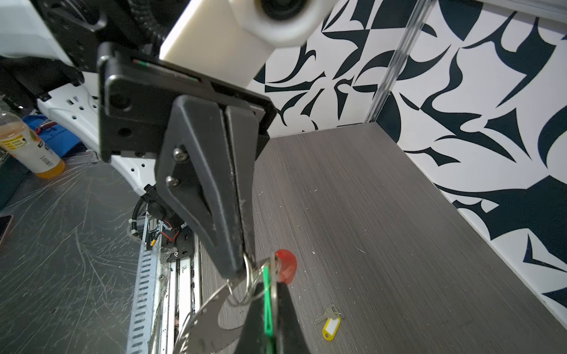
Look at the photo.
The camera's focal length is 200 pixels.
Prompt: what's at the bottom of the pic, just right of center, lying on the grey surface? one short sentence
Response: It's a small yellow key tag with a white label.

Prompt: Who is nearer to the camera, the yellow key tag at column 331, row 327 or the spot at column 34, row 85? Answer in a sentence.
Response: The spot at column 34, row 85 is closest.

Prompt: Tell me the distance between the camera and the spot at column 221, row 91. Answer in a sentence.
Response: Its depth is about 12.6 centimeters.

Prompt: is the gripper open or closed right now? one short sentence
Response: The gripper is closed, with its fingers together.

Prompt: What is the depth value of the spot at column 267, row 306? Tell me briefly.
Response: 7.4 centimeters, roughly.

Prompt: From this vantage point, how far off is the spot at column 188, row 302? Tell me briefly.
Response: Somewhere near 40.1 centimeters.

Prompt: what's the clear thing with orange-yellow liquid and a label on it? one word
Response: Bottle

